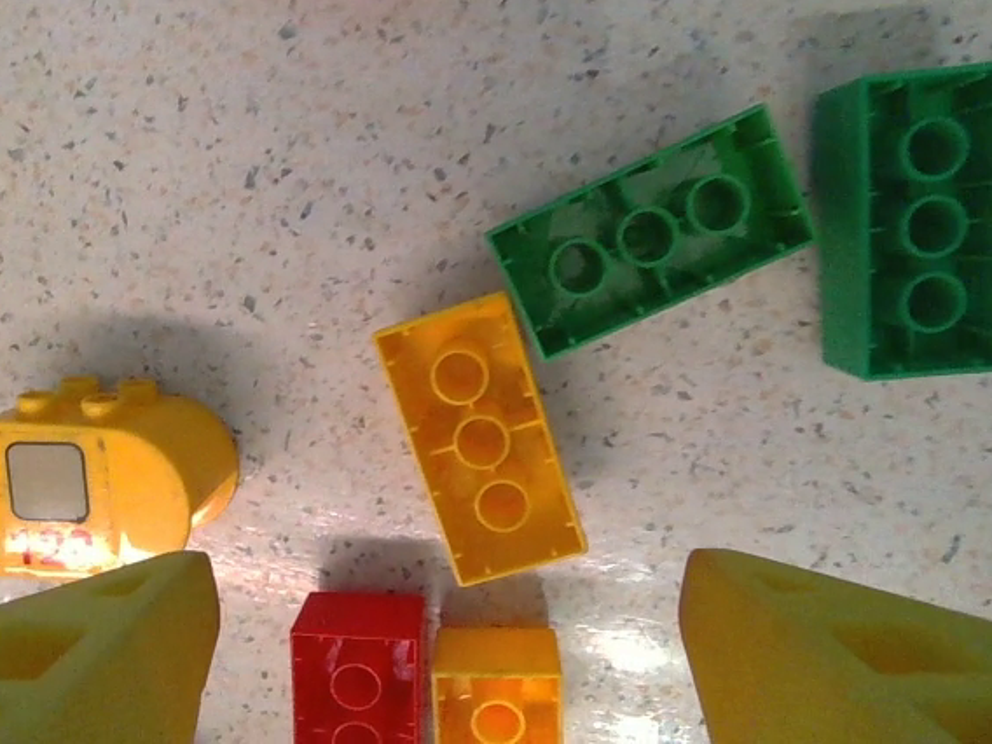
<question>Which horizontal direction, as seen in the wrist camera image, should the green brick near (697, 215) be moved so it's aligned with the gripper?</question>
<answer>left</answer>
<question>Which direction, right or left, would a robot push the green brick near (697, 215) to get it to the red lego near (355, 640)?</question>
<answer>left</answer>
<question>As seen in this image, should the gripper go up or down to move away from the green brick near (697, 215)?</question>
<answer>down</answer>
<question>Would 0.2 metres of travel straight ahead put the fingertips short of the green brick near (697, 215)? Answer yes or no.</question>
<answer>No</answer>
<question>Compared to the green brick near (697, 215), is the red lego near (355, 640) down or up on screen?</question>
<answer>down</answer>
